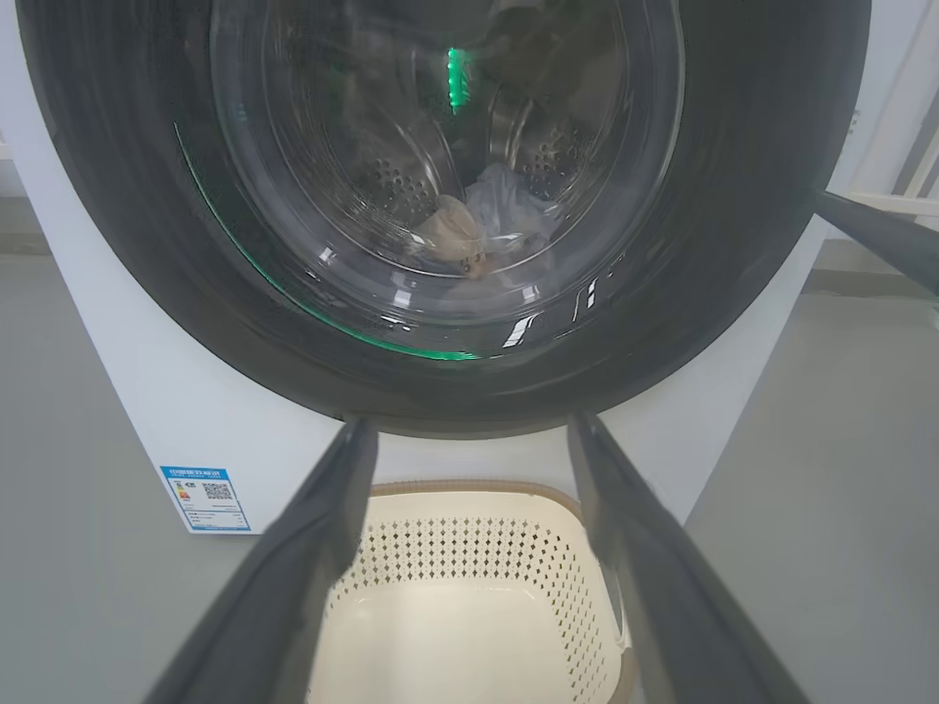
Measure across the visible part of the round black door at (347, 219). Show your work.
True size ~ 44.9 cm
Edge pixels: (93, 219), (810, 219)
Size in pixels = 810 - 93 = 717 px
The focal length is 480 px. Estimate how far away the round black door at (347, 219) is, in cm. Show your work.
Depth = focal length * true size / size in pixels = 480 * 44.9 / 717 = 30.1 cm
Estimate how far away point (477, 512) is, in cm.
46.1
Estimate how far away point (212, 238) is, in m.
0.32
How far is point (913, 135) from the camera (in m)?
1.14
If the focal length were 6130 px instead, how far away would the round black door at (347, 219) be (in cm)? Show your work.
Depth = focal length * true size / size in pixels = 6130 * 44.9 / 717 = 383.9 cm
